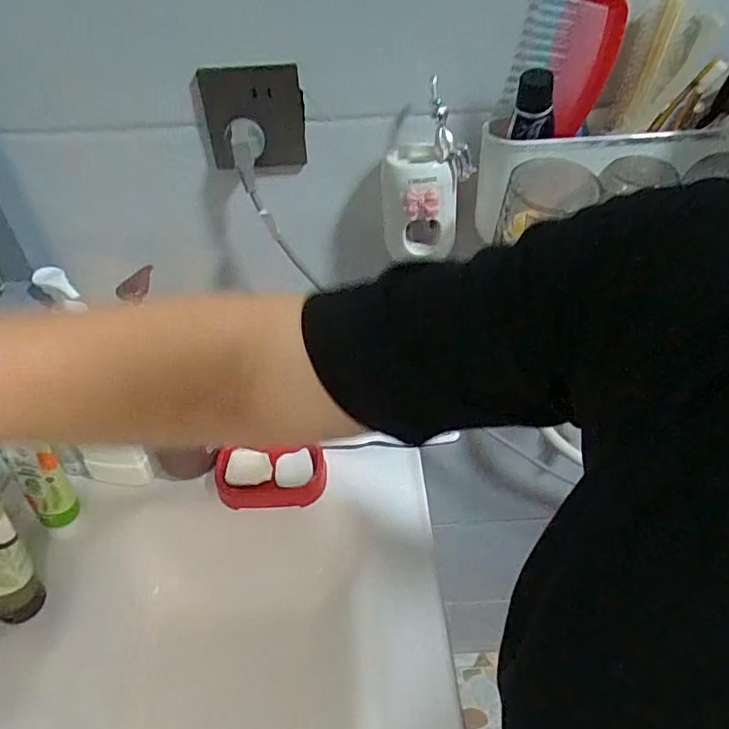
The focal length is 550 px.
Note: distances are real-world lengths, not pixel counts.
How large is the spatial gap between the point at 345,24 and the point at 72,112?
9.91 inches

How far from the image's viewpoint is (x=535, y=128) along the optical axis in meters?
0.452

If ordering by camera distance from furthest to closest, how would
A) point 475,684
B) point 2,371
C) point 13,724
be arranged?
point 475,684 → point 13,724 → point 2,371

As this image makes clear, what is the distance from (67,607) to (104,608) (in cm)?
3.9

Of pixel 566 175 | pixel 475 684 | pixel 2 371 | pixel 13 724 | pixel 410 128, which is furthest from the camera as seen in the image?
pixel 475 684

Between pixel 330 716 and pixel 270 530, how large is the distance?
8.79 inches

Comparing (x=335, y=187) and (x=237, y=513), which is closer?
(x=335, y=187)

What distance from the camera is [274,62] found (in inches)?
18.08

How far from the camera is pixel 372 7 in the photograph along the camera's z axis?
0.399 metres

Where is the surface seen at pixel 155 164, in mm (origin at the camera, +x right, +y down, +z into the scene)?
(-202, -193, 534)

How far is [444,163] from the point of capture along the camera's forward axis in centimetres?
47.9

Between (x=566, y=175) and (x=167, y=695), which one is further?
(x=167, y=695)

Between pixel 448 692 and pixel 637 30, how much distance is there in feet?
2.005

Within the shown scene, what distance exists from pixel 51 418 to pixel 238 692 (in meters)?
0.534

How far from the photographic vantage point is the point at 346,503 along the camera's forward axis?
674 millimetres

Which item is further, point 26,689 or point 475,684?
point 475,684

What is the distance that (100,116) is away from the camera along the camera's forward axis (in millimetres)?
487

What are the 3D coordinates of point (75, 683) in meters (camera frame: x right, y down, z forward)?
(-0.322, 0.356, 0.616)

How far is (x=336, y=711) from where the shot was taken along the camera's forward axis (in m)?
0.650

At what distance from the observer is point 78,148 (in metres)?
0.514

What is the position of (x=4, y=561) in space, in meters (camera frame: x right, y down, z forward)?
(-0.343, 0.187, 0.526)

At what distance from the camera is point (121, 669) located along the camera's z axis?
0.637 m

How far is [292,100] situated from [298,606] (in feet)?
1.881
